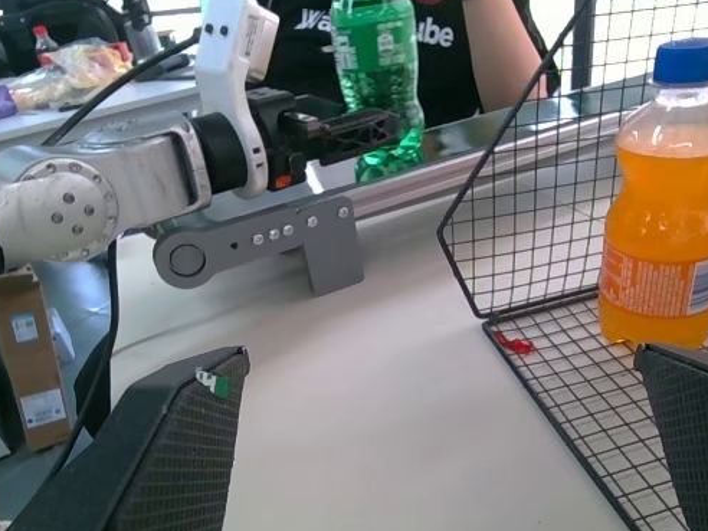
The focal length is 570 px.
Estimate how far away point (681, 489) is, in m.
0.088
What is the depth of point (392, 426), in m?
0.296
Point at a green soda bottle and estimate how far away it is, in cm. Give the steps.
Position in the image: (373, 17)
Edge pixels: (340, 79), (418, 72)
Size in pixels = √((418 - 340)² + (79 - 72)²) = 78 px
Real size ≈ 5.9 cm
Depth = focal length × real size / size in pixels = 570 × 5.9 / 78 = 43.1 cm
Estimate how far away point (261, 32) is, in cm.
34.2
